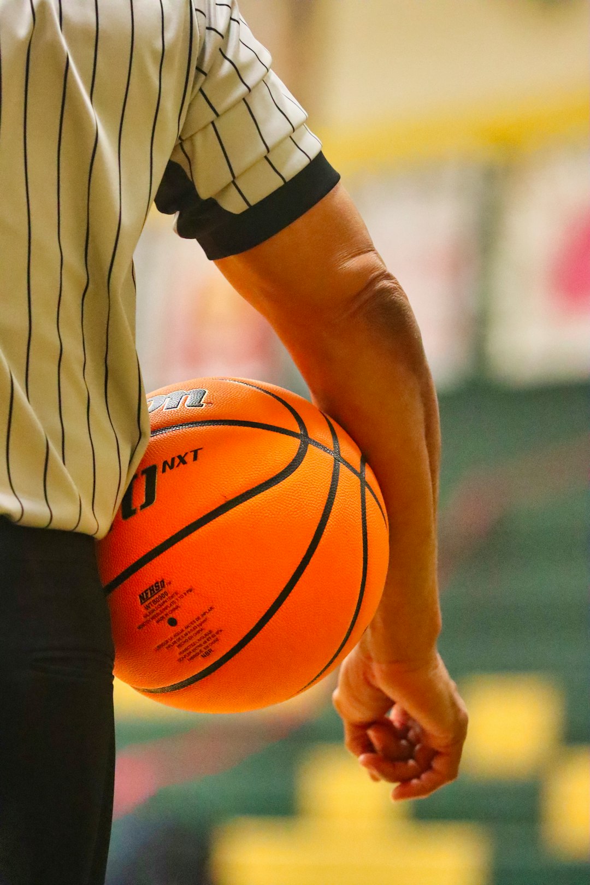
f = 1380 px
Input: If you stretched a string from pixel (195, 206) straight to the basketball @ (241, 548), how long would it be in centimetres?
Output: 24
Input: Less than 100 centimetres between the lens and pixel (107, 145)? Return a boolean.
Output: True
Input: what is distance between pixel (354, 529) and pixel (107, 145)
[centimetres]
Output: 33
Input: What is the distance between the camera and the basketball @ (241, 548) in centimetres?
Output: 97
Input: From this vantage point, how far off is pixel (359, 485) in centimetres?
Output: 103
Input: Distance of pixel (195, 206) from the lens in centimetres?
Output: 95
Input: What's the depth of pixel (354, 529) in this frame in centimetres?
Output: 101
